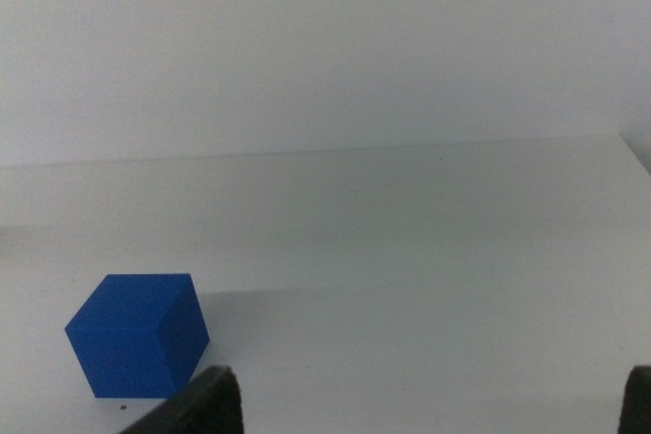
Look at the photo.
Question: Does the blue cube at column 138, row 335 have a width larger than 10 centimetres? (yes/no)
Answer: no

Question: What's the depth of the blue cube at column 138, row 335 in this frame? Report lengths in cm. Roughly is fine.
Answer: ~32 centimetres

